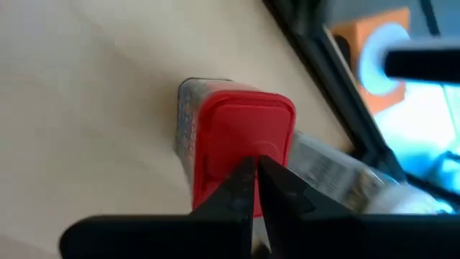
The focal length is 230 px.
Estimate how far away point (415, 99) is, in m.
1.746
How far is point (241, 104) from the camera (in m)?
0.099
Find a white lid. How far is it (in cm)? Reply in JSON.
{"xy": [401, 198], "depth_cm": 12.6}
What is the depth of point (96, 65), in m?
0.147
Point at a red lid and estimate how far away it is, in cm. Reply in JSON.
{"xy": [246, 118], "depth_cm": 10.2}
